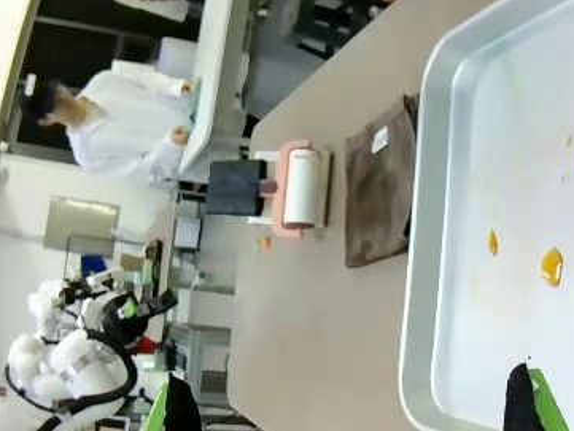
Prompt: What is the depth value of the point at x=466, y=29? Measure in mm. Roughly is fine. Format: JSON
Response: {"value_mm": 483}

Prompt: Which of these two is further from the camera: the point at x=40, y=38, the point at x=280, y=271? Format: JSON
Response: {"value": "point at x=40, y=38"}

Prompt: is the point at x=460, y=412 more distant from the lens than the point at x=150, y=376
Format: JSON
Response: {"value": false}

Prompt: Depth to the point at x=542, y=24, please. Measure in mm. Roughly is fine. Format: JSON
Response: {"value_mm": 414}

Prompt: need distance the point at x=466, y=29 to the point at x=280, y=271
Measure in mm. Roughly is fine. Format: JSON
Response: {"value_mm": 562}

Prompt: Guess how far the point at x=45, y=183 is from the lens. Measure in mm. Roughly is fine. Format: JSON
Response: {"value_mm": 5936}

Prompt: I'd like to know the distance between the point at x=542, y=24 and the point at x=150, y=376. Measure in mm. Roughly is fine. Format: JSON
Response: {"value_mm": 2311}

